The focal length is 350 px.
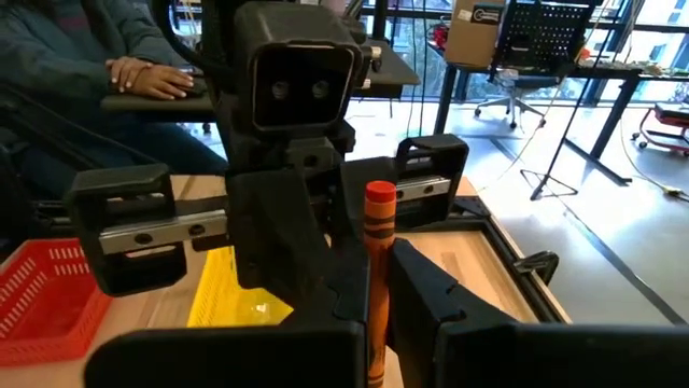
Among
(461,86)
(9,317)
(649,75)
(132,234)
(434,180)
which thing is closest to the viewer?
(132,234)

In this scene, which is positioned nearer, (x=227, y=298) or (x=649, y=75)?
(x=227, y=298)

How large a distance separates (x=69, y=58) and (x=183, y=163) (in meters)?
0.364

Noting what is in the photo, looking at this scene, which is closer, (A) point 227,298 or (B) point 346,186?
(B) point 346,186

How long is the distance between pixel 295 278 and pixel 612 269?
2.248m

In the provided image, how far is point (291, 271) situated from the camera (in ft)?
0.439

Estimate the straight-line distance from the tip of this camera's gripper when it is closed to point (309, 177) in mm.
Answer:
74

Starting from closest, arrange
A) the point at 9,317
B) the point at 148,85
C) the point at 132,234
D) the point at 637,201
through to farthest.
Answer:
the point at 132,234, the point at 9,317, the point at 148,85, the point at 637,201

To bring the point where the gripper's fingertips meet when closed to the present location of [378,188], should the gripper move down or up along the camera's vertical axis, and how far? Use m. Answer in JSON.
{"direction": "up", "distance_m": 0.020}

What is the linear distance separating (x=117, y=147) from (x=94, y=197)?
0.588 m

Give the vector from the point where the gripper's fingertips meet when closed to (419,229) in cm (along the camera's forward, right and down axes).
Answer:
(48.2, 10.5, 4.1)

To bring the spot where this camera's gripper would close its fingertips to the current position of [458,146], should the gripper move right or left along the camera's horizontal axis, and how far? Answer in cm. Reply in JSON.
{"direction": "right", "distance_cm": 4.5}

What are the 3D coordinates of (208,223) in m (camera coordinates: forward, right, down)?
(0.150, -0.061, 0.013)

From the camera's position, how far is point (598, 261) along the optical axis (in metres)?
1.892

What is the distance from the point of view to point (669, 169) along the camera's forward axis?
2861 mm

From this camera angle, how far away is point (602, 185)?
8.475 feet

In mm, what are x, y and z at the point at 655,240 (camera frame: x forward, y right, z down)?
(2067, 1818, 282)

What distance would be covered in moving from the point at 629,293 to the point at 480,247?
5.472 feet

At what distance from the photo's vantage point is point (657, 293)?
1714 millimetres

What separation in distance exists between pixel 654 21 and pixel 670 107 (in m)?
1.129

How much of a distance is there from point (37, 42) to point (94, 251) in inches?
36.60

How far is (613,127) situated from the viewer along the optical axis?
274.7 centimetres

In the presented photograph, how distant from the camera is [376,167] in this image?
0.525 feet

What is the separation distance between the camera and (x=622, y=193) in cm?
251.1

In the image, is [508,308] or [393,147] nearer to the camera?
[508,308]

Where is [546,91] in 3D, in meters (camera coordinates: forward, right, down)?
(3.500, 1.970, -1.037)

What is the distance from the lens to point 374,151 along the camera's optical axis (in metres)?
2.788
